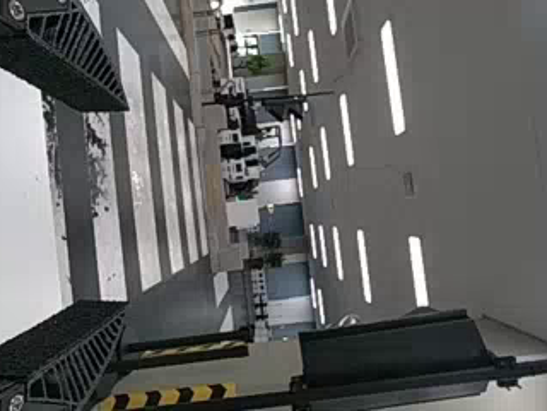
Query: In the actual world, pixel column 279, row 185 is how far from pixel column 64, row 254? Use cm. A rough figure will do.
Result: 1122 cm.
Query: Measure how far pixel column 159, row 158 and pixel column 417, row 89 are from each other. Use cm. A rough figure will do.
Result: 273 cm.
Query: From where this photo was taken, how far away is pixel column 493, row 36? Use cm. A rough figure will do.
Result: 248 cm.
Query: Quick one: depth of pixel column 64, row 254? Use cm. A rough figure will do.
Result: 193 cm.
